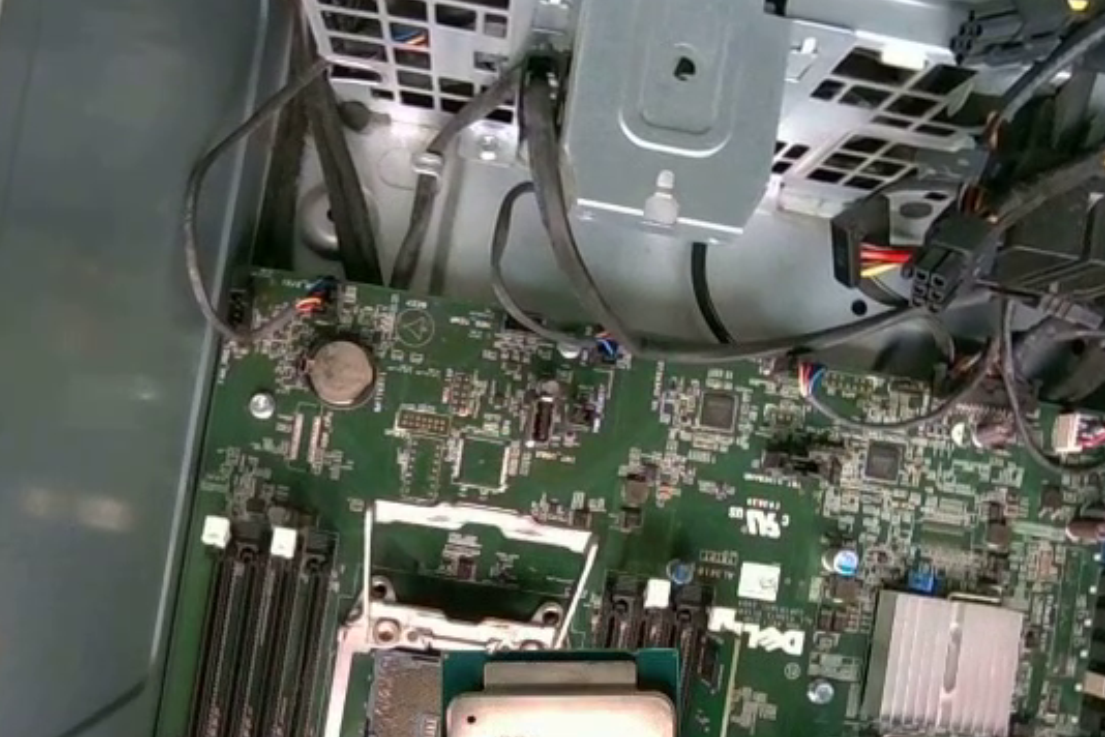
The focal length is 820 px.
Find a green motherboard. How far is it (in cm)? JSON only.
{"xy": [756, 533], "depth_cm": 27.0}
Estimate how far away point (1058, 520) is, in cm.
27.5
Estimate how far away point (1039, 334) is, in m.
0.265
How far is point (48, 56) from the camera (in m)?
0.145
